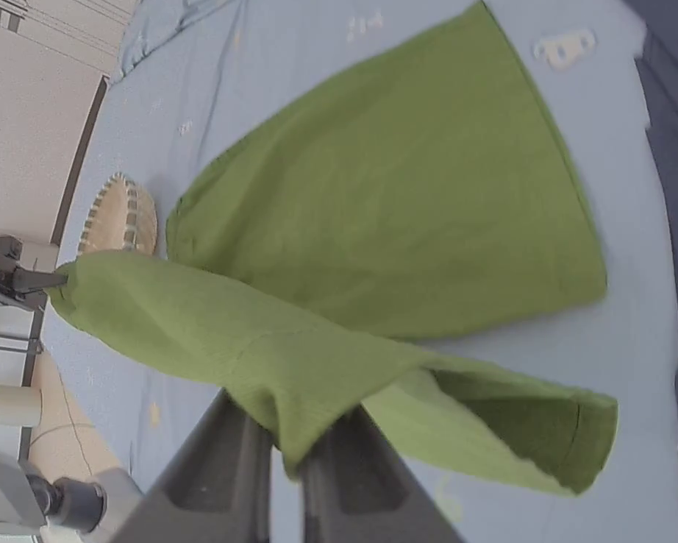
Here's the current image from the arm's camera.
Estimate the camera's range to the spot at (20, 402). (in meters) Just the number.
2.531
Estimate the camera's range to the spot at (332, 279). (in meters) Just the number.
0.352
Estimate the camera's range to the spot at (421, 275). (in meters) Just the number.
0.300
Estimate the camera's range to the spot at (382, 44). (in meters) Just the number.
0.363
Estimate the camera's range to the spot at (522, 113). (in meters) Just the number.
0.264
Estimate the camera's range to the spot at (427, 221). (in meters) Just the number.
0.304
